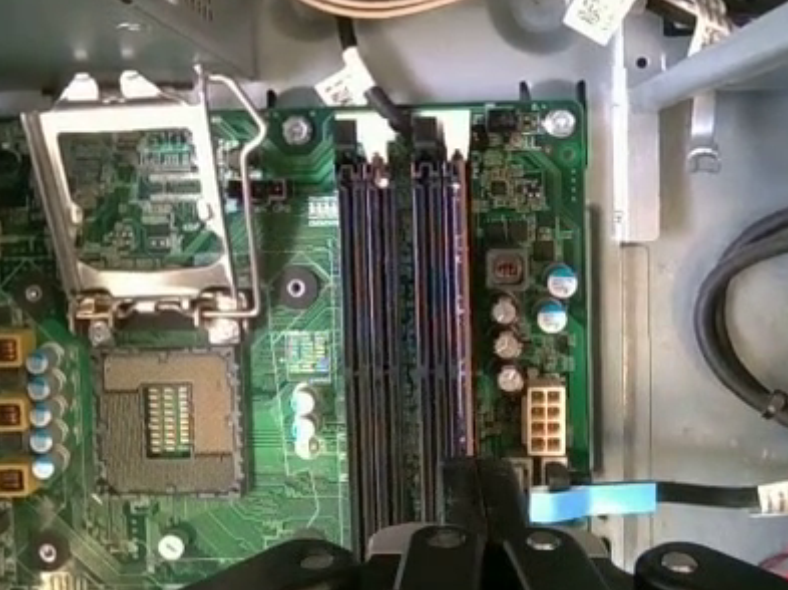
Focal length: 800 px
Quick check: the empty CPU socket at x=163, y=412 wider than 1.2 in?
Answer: yes
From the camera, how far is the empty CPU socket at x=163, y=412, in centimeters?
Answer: 22.4 cm
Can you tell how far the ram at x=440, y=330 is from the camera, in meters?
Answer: 0.216 m
